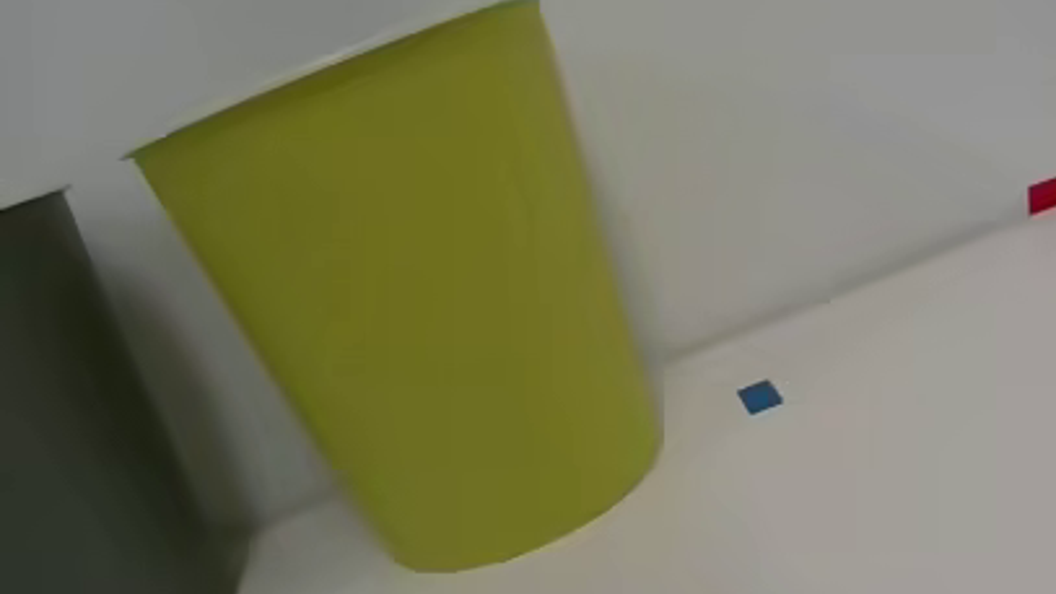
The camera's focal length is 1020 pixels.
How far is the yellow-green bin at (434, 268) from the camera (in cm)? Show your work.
Actual size ≈ 22.8 cm
Opposite edges: (331, 69), (528, 549)
Size in the image = √((528 − 331)² + (549 − 69)²) = 519 px
Depth = focal length × actual size ÷ size in the image = 1020 × 22.8 ÷ 519 = 44.8 cm
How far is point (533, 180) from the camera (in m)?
0.45
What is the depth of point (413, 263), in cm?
42.6
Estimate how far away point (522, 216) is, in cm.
44.3
